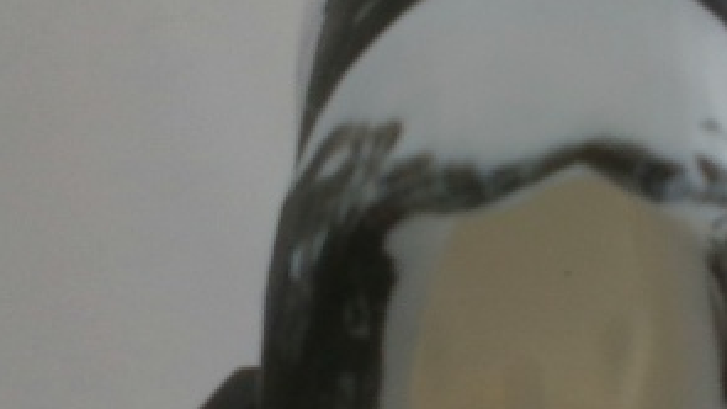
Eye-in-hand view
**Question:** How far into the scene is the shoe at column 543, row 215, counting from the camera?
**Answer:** 3.5 inches

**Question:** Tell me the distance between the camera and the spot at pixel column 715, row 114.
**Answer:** 6.9 inches

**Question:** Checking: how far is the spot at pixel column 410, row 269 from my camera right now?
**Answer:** 3.5 inches

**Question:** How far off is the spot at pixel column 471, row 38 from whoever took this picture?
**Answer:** 3.9 inches

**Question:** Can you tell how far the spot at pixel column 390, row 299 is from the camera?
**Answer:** 3.5 inches

